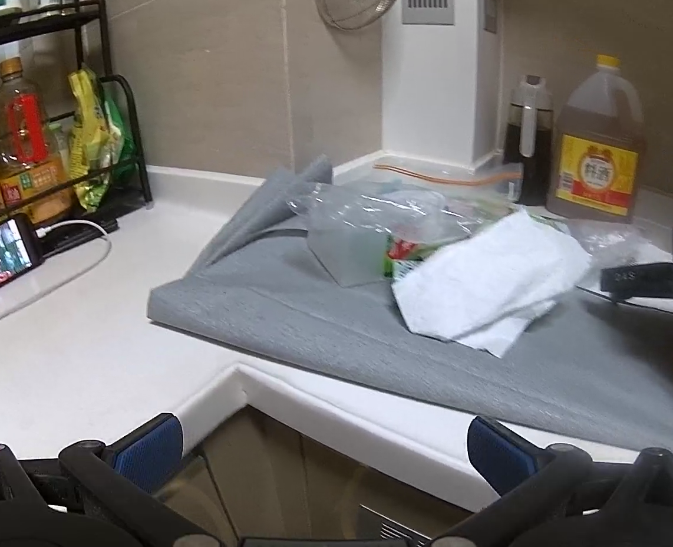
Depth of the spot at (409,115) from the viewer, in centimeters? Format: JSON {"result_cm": 62.9}
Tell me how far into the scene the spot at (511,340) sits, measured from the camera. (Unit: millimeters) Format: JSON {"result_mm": 317}
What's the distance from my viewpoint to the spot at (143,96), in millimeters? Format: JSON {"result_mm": 602}
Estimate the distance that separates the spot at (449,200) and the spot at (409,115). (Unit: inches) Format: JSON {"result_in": 10.3}
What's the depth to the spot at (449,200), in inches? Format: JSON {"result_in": 16.8}
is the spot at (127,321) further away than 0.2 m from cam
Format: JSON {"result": true}
